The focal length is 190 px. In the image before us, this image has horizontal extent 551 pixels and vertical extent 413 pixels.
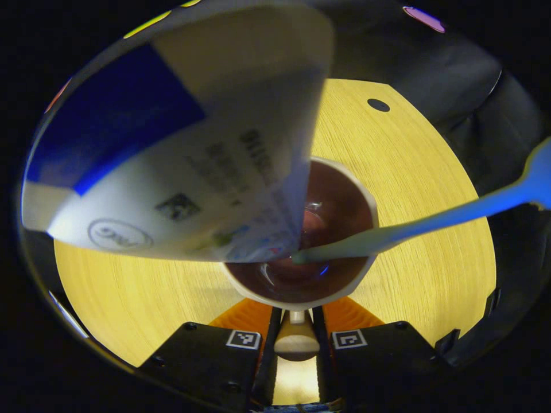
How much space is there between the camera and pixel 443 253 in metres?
0.26

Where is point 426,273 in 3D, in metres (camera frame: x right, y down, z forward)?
(0.298, 0.153, 0.251)

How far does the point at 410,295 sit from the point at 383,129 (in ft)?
1.35

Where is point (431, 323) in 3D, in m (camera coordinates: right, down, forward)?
(0.296, 0.266, 0.184)

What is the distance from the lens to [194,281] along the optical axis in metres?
0.30

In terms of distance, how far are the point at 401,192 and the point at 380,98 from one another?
1.046 ft

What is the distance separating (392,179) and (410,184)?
46 millimetres

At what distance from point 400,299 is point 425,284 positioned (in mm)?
70

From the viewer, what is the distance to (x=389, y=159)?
1.042 feet

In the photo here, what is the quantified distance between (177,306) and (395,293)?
0.41m

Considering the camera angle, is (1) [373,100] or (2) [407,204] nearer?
(2) [407,204]

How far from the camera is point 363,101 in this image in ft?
1.18

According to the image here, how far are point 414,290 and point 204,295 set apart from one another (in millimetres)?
396

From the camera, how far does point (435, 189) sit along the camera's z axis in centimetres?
29.5

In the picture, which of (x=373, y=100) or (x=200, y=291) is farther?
(x=373, y=100)

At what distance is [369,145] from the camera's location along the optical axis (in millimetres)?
328

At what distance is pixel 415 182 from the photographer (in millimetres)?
303

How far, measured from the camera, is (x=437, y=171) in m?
0.30

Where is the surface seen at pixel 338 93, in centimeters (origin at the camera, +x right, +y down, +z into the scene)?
(14.9, -33.3, 36.8)

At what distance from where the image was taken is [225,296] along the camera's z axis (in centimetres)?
28.0
